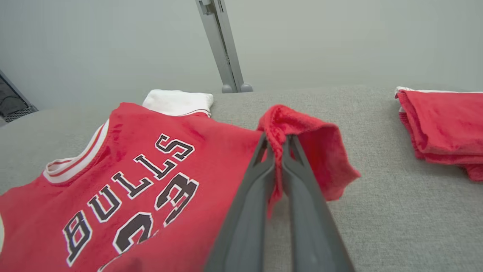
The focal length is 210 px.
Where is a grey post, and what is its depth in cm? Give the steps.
Pixel: (216, 30)
Edge pixels: (206, 32), (230, 25)
Apparent size = sqrt((230 - 206)^2 + (32 - 25)^2) = 25 px
Physical size: about 7.8 cm
Distance from the camera = focal length * physical size / apparent size = 210 * 7.8 / 25 = 65.5 cm
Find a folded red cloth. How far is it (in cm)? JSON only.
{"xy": [466, 127], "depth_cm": 19.2}
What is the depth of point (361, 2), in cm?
53.5
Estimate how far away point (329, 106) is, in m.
0.333
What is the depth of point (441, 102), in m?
0.235
